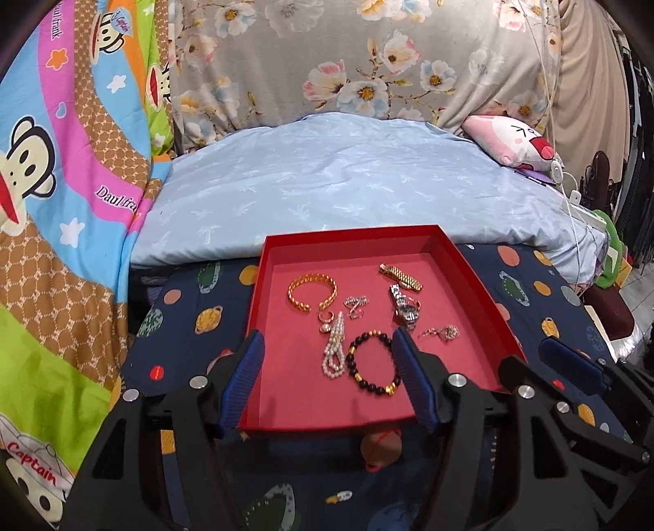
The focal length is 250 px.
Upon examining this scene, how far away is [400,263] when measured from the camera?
0.341 m

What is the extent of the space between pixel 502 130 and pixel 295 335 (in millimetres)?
1022

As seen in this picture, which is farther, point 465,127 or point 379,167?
point 465,127

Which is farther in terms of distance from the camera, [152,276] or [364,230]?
[152,276]

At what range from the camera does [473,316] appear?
247 millimetres

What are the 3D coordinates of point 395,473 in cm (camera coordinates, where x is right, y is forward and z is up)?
(5.5, 14.4, -16.7)

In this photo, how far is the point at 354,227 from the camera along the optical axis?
14.01 inches

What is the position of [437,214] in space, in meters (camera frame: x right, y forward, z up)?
(0.187, 0.390, 0.087)

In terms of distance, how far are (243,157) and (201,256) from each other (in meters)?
0.468

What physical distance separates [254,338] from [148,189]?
0.566 metres

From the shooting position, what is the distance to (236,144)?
775 mm

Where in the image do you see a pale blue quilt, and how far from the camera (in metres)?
[347,179], 0.498 metres

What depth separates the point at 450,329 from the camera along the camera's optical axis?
0.809 ft

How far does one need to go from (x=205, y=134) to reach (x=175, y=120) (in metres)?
0.189

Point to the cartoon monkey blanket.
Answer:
(61,204)

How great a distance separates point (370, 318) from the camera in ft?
0.895

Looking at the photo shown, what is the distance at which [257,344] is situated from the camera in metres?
0.108

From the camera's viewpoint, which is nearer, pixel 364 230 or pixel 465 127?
pixel 364 230

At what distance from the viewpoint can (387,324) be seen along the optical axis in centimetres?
26.5
